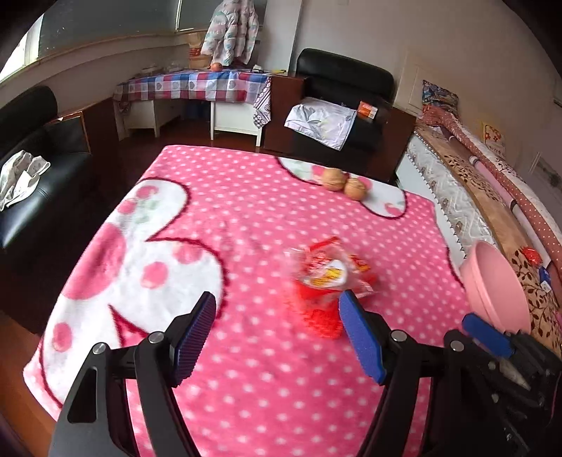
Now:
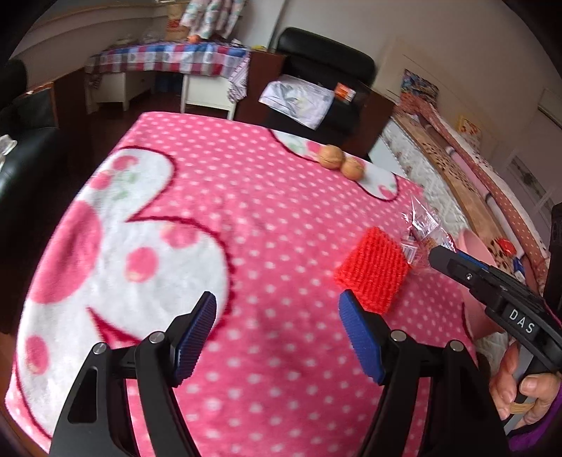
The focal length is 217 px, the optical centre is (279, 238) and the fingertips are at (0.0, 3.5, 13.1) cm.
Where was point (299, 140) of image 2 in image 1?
[304, 165]
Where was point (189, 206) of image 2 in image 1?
[197, 230]
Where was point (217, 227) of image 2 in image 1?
[218, 247]
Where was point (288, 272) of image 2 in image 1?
[277, 286]
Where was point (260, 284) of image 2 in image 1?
[249, 296]
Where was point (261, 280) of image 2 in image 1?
[251, 292]
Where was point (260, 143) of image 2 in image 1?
[267, 170]
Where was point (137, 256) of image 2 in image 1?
[151, 268]
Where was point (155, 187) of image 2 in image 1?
[171, 213]
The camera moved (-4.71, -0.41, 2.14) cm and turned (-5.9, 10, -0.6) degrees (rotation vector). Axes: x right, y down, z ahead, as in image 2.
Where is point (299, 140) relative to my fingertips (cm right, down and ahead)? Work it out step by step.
In image 1: (304, 165)
Lens distortion: small
With the camera's turn undone = (304, 165) rotated by (5.9, -10, 0.6) degrees = (267, 140)
Shift in x = 267 − 299 = -32 px
Pixels from centre = 267 − 279 = -12 px
Depth = (focal length × move right − pixels from centre × move ahead) ÷ shift = (217 × (-4.71) − (-12) × 2.14) ÷ (-32) = (-1022.07 − (-25.68)) ÷ (-32) = -996.39 ÷ (-32) = 31.1 cm
Right of the camera ≈ 3.1 cm
Down from the camera ≈ -15.2 cm
From the fingertips = (right, down, depth) − fingertips = (3.1, -15.2, 31.1) − (0.0, 3.5, 13.1) = (3.1, -18.7, 18.0) cm
Between the fingers? no
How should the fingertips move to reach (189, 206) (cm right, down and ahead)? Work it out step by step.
In image 1: (197, 230)
Lens distortion: small
With the camera's turn undone = (197, 230) rotated by (5.9, -10, 0.6) degrees = (149, 205)
Shift in x = 149 − 189 = -40 px
Pixels from centre = 149 − 279 = -130 px
Depth = (focal length × move right − pixels from centre × move ahead) ÷ shift = (217 × (-4.71) − (-130) × 2.14) ÷ (-40) = (-1022.07 − (-278.2)) ÷ (-40) = -743.87 ÷ (-40) = 18.6 cm
Right of the camera ≈ -8.2 cm
Down from the camera ≈ -2.9 cm
From the fingertips = (right, down, depth) − fingertips = (-8.2, -2.9, 18.6) − (0.0, 3.5, 13.1) = (-8.2, -6.4, 5.5) cm
Between the fingers? no
